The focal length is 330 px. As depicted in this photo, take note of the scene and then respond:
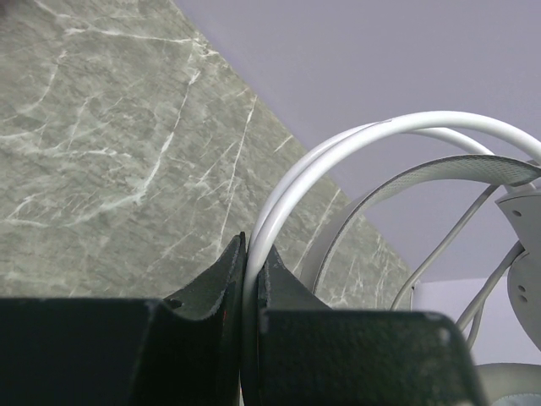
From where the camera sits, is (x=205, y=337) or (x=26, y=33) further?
(x=26, y=33)

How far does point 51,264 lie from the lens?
0.282 m

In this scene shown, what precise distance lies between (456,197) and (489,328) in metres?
0.318

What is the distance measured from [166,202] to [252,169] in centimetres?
15.1

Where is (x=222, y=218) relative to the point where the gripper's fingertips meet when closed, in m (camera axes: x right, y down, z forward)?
(-0.054, 0.000, 0.275)

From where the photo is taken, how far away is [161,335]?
0.113ft

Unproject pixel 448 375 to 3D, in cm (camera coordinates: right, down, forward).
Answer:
(1.7, 1.6, 3.0)

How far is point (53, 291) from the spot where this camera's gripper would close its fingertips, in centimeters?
22.6

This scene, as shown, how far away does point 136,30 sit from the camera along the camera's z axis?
394 millimetres

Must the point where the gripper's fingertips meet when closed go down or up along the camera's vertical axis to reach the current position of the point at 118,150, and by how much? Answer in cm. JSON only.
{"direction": "up", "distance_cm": 7.5}

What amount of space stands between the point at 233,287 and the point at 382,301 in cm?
65.0

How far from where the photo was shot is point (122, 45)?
1.232ft

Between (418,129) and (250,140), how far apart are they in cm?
37.6

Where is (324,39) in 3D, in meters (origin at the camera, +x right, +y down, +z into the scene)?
(0.072, -0.218, 0.433)

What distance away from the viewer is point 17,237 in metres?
0.269

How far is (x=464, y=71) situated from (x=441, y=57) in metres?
0.035

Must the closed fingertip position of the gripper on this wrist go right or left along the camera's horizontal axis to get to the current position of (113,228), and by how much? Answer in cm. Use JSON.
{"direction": "left", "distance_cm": 14.8}

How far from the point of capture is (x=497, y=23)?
1.188ft

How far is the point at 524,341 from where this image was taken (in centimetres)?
63.5

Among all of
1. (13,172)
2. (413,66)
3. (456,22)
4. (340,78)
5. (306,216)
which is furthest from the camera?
(306,216)

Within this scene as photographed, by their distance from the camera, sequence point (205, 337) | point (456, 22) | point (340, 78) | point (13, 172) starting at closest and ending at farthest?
point (205, 337) < point (13, 172) < point (456, 22) < point (340, 78)

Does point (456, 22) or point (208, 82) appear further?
point (208, 82)

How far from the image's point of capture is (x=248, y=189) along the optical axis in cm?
46.9

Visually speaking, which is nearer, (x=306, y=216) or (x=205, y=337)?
(x=205, y=337)

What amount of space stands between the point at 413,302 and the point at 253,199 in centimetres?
58.5

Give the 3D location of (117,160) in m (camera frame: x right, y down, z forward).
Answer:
(-0.158, -0.047, 0.343)

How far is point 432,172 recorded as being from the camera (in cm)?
14.8
